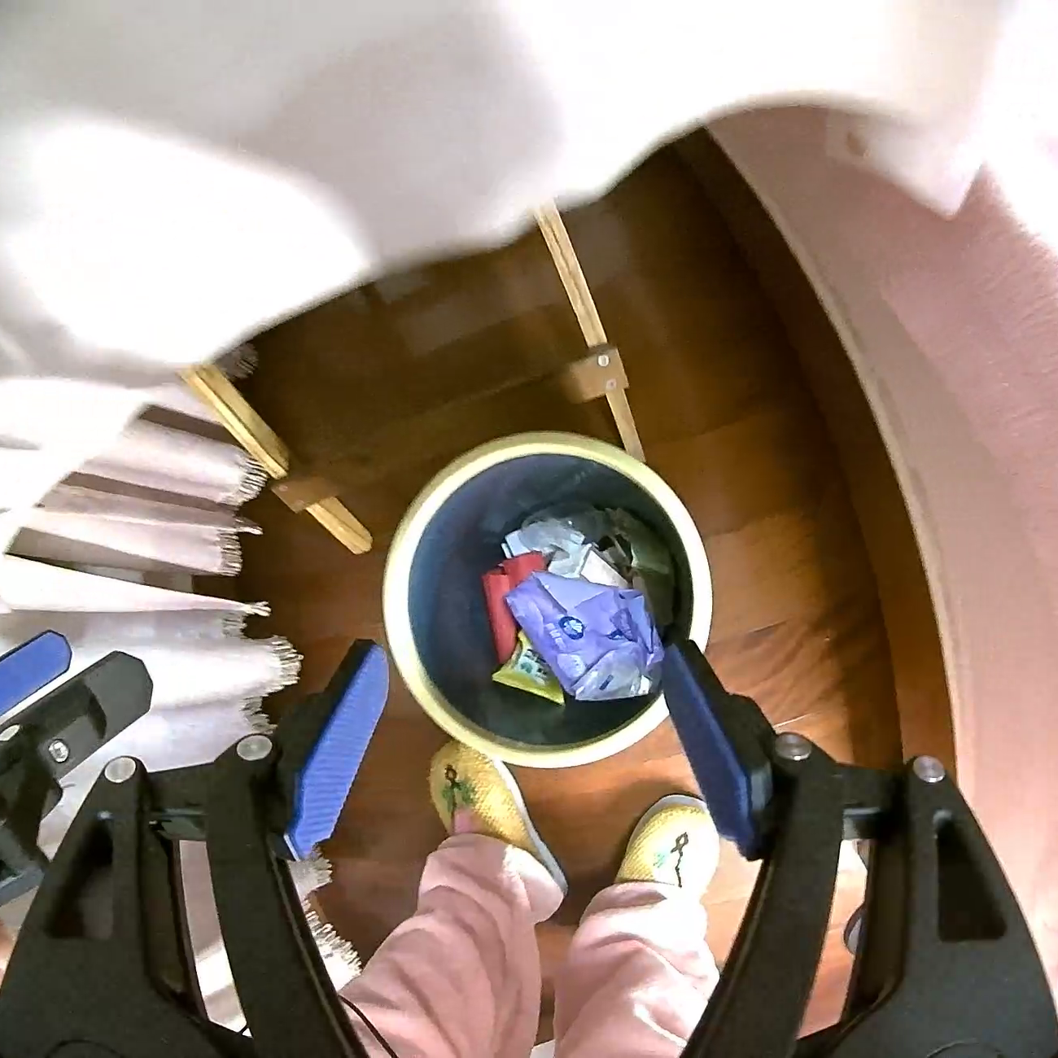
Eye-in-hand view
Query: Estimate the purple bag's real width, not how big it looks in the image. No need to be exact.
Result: Close to 11 centimetres.
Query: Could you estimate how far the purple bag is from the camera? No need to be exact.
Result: 44 centimetres.
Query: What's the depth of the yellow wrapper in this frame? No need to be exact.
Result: Its depth is about 48 centimetres.
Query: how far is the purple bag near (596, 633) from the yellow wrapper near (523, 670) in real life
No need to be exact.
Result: I'd say 9 centimetres.
